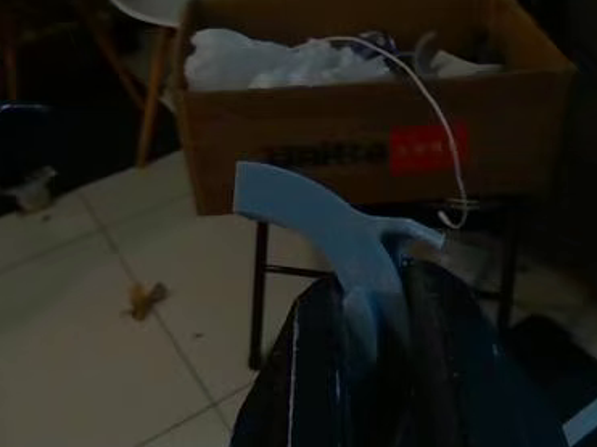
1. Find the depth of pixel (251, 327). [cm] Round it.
110 cm
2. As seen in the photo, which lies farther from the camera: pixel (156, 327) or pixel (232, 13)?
Pixel (156, 327)
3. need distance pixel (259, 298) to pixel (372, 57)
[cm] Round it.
45 cm
